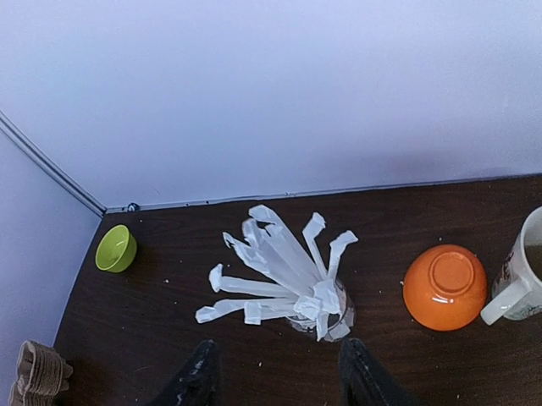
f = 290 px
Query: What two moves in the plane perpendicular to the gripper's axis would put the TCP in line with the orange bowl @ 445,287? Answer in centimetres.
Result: Shift 19.2 cm to the right and 11.4 cm down.
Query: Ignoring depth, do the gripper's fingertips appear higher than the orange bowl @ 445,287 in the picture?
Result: No.
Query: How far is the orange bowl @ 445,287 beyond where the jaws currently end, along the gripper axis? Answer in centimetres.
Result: Approximately 15.5 cm.
